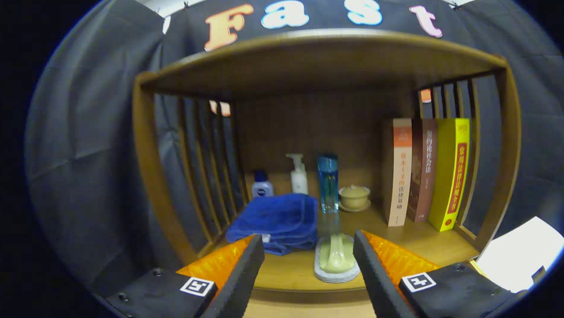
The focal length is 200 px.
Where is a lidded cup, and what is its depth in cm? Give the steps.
Location: (354, 197)
Edge pixels: (339, 198), (369, 198)
Size in the image = 369 - 339 = 30 px
Real size ≈ 8.8 cm
Distance from the camera = focal length · real size / size in the image = 200 · 8.8 / 30 = 58.7 cm
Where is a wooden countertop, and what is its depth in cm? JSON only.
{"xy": [299, 275], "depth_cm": 31.3}
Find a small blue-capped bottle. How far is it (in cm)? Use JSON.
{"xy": [262, 183], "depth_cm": 61.0}
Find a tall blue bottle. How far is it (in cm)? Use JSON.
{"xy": [327, 183], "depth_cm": 56.7}
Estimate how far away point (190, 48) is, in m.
0.909
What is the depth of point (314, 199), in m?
0.498
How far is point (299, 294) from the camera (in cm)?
26.3
